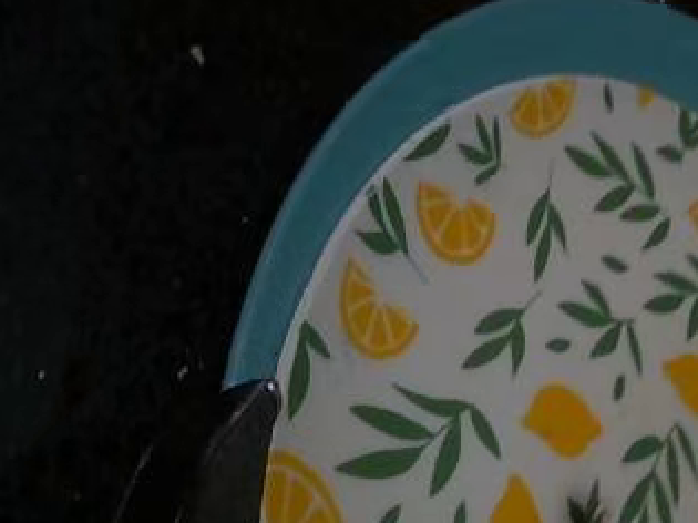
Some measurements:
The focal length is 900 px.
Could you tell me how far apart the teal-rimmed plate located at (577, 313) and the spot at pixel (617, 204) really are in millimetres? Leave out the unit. 26
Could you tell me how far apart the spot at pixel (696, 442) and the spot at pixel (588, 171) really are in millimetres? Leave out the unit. 60
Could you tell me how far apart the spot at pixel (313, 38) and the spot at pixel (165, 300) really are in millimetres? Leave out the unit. 57
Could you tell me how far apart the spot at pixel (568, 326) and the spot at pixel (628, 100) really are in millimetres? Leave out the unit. 50
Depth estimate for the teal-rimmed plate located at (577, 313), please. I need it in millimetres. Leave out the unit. 167
